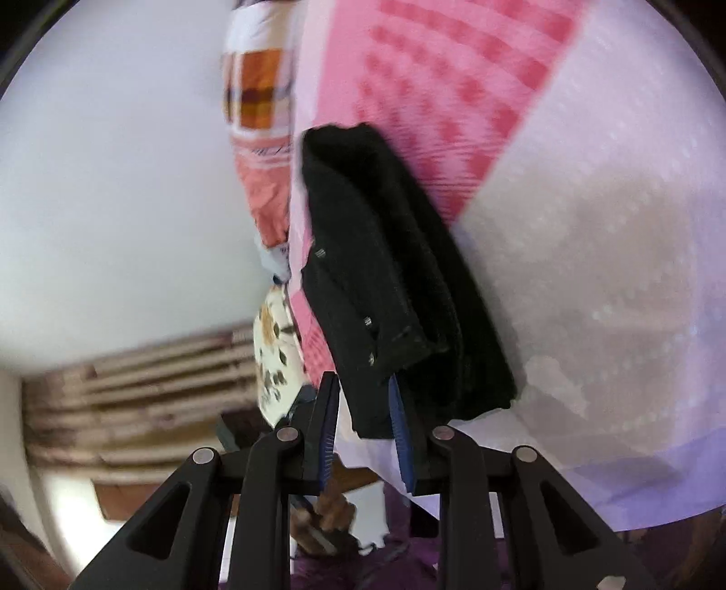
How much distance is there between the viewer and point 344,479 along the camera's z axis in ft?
4.122

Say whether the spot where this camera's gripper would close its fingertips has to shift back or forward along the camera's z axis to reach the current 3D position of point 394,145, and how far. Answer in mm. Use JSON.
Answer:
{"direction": "forward", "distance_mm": 38}

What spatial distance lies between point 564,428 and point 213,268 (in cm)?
113.7

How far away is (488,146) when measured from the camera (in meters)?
0.098

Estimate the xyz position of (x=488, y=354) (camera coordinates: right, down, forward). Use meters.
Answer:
(0.060, 0.022, 0.120)

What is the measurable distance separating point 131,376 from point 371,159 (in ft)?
5.340

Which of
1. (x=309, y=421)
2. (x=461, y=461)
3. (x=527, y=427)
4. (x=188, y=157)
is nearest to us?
(x=461, y=461)

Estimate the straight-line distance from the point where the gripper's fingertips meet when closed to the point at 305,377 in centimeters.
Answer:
79.8

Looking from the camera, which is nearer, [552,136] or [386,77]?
[552,136]

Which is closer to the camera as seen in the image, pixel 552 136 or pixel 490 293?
pixel 552 136

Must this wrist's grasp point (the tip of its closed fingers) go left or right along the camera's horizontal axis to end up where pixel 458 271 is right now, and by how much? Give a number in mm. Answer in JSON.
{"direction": "right", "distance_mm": 46}

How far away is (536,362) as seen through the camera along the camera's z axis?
0.337 ft

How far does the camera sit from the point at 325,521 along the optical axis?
26.2 cm

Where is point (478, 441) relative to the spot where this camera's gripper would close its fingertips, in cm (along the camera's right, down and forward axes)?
(7.2, 4.6, 1.9)

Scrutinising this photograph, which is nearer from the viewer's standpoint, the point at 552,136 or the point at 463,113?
the point at 552,136

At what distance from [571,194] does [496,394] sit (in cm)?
9.5

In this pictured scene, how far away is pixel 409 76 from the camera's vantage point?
0.126m

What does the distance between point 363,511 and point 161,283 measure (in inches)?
56.82

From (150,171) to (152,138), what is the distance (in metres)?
0.108

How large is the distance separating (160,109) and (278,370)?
2.953 ft

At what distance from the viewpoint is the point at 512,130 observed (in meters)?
0.084

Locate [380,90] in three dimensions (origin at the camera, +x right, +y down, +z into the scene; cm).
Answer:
(1.4, -15.9, 15.9)

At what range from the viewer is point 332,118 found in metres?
0.263

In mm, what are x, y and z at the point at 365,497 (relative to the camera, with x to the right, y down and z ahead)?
(23, 994, 1232)

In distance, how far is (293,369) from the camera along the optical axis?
2.906 ft

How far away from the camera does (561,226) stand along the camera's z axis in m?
0.079

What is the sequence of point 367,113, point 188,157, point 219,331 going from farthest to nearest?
point 219,331 → point 188,157 → point 367,113
